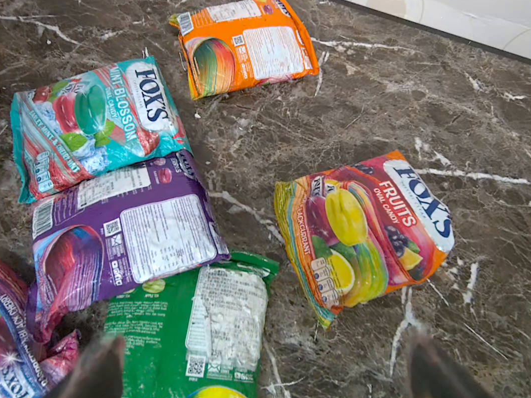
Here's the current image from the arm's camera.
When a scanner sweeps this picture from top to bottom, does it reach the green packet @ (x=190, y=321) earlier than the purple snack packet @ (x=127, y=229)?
No
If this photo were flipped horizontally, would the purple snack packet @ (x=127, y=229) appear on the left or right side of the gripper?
Right
